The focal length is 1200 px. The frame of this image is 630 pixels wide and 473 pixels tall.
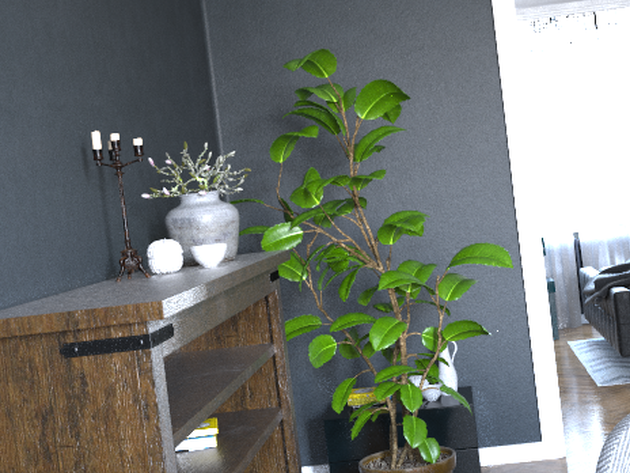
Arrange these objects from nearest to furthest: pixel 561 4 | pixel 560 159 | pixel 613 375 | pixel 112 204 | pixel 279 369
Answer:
pixel 112 204 < pixel 279 369 < pixel 561 4 < pixel 613 375 < pixel 560 159

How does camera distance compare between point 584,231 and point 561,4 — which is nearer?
point 561,4

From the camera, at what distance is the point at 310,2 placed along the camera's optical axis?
18.6 ft

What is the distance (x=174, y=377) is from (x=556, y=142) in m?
6.83

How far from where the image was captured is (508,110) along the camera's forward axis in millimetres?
5549

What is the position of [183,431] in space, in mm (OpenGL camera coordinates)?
(-307, -459, -2867)

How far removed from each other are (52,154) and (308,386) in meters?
2.66

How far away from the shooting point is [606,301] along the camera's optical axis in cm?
767

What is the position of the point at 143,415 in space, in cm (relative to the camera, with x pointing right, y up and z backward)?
(-36, -37, -255)

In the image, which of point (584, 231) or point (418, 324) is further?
point (584, 231)

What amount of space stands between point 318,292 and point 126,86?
182cm

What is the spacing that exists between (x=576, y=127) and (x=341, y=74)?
481 cm

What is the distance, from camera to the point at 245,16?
5709 millimetres

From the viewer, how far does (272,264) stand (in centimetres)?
396

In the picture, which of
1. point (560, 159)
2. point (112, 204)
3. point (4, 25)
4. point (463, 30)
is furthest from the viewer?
point (560, 159)

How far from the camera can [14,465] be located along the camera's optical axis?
2584 millimetres

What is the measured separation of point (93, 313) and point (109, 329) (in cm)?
6

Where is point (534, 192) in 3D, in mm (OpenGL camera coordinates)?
(1027, 206, -5583)

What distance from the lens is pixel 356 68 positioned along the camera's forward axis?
18.6ft

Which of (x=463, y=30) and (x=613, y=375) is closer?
(x=463, y=30)

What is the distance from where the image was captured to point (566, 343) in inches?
364

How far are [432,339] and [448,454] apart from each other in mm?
459

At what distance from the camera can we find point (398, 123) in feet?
18.5
